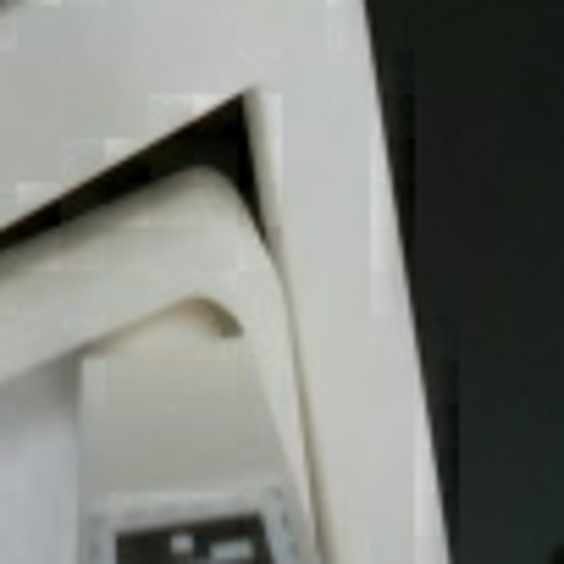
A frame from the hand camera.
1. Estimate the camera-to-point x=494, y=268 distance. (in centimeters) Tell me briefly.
It's 19.9 cm away.
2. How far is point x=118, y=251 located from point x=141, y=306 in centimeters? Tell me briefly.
My estimate is 0.7 cm.
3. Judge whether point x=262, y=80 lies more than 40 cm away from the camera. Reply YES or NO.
NO
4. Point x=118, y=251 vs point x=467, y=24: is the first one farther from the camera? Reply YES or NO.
NO
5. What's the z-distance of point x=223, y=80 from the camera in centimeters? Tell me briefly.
Somewhere near 15.5 cm.
